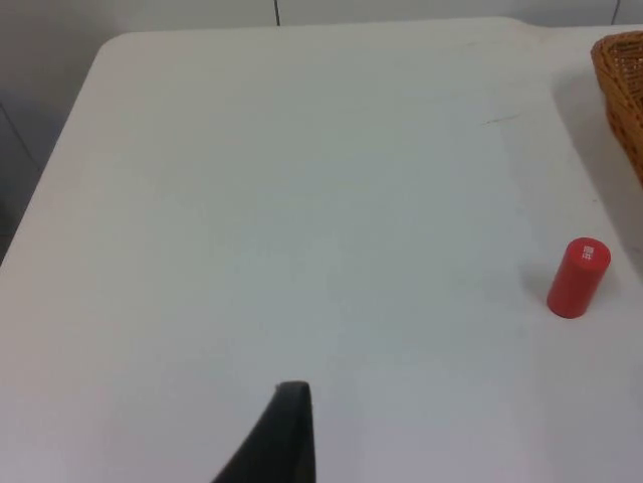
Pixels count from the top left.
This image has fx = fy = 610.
### Give the 3D distance separating the red cylinder near [578, 277] and the point at [447, 86].
A. 47.6 cm B. 113.6 cm C. 73.6 cm D. 30.8 cm
D

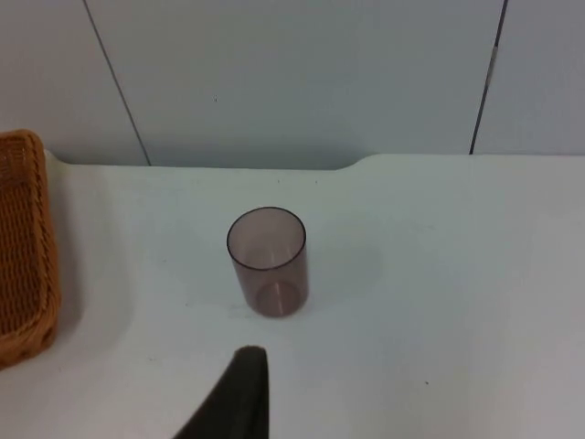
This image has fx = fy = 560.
### Give the 3D distance separating the point at [33, 309] and the point at [489, 325].
A. 44.2 cm B. 29.3 cm
A

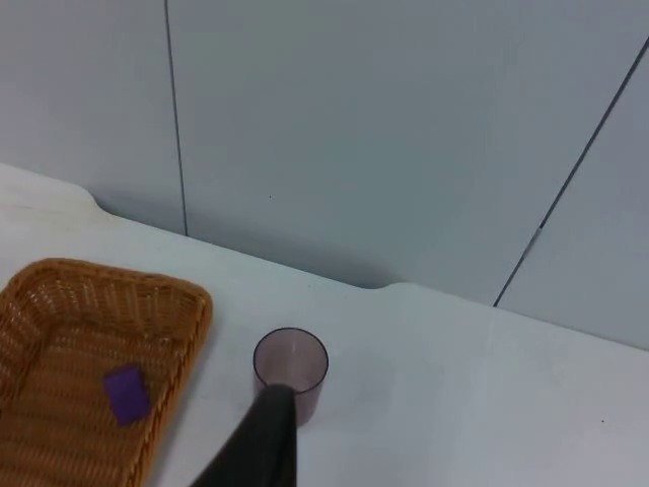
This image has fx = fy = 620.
### Give the 3D distance separating the point at [635, 250] and the basket floor near [61, 407].
A. 250.8 cm B. 95.9 cm C. 155.1 cm D. 59.3 cm
D

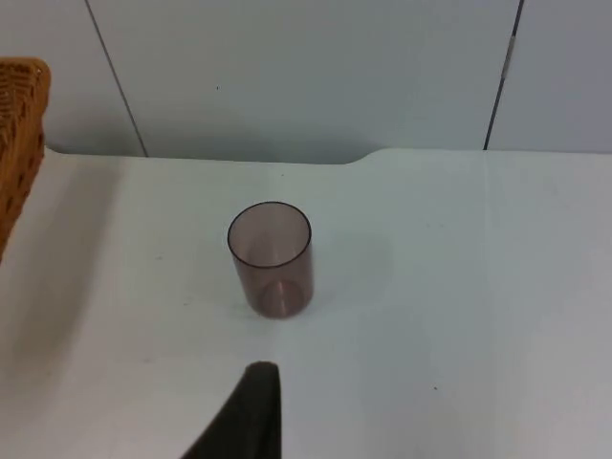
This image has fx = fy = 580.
### Give the 3D distance separating the point at [582, 265] and the point at [212, 144].
A. 68.0 cm B. 42.6 cm C. 26.7 cm
B

